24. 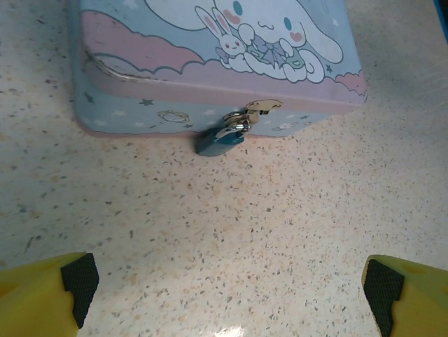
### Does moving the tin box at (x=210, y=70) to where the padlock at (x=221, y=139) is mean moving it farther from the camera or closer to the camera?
Farther

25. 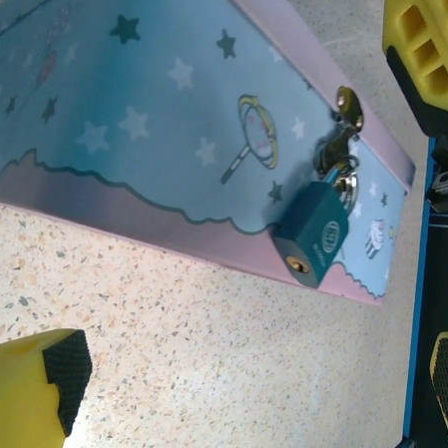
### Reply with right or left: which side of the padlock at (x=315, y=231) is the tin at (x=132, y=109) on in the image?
Left

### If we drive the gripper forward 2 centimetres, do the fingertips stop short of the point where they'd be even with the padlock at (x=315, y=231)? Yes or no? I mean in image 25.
Yes

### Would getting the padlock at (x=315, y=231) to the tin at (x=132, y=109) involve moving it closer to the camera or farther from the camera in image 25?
Closer

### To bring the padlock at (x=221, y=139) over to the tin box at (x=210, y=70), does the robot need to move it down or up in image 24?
Up

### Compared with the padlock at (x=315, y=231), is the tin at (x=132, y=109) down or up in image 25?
Up

